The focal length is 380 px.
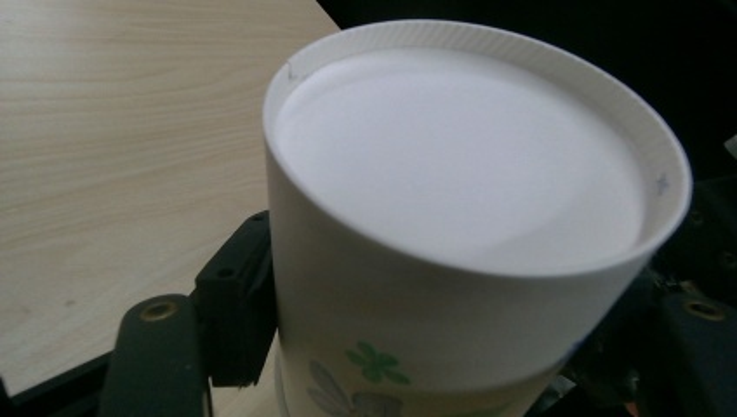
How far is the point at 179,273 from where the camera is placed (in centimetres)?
21.3

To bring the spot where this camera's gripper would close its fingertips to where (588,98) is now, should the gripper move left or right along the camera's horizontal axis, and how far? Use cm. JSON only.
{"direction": "right", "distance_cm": 3.8}

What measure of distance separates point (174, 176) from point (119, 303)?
0.09 m

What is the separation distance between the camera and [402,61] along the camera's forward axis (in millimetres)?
85

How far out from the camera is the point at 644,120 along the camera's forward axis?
0.07 m

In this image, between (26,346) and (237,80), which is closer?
(26,346)

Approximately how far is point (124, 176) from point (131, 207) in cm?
2.2

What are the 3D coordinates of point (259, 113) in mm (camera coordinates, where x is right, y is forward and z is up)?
(-93, 328, 82)

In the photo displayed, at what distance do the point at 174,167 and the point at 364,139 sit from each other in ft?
0.72

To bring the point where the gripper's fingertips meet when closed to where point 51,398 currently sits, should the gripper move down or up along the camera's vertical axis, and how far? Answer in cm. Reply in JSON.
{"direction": "down", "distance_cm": 2.5}

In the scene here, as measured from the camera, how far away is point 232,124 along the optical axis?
0.30 meters

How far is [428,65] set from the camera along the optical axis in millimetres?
85

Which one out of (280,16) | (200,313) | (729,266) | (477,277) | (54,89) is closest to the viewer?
(477,277)

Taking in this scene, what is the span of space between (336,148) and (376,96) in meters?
0.02

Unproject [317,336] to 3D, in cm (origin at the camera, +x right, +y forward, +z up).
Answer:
(-0.9, 6.6, -2.2)

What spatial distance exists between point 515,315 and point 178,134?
0.27 m

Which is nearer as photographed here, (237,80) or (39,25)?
(39,25)

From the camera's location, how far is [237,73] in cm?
33.9

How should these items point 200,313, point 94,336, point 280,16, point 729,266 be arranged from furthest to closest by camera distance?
point 280,16 > point 94,336 > point 729,266 > point 200,313

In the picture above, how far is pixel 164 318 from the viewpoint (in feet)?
0.21

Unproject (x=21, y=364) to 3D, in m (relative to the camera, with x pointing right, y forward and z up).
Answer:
(-0.143, 0.155, -0.065)

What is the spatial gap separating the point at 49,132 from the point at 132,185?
0.05 m

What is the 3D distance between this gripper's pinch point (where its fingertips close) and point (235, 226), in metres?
0.17

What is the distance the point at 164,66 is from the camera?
29.1 cm

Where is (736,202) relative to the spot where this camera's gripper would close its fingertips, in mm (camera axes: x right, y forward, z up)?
(131, 31, 9)

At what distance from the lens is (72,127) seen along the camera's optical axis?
0.725 feet

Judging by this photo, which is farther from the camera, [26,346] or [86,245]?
[86,245]
